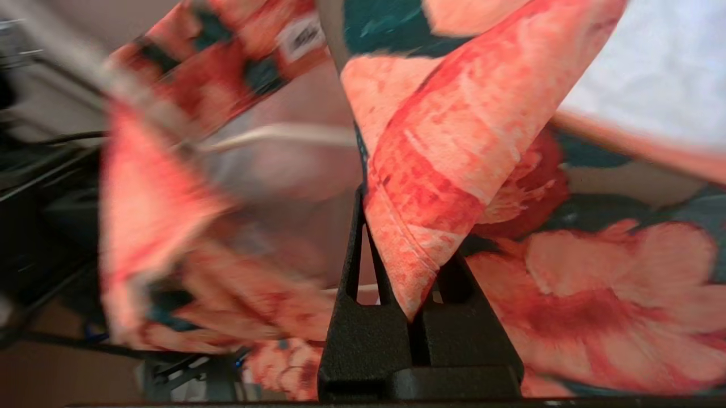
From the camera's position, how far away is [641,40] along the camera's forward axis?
45.5cm

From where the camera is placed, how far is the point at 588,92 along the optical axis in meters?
0.46

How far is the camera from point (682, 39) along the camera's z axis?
0.43 metres

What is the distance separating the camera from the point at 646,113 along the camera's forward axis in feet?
1.36

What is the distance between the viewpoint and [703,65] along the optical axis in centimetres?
40.3

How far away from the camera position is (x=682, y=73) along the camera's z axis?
0.41m

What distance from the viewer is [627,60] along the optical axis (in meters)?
0.45

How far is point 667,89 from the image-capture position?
0.41 metres
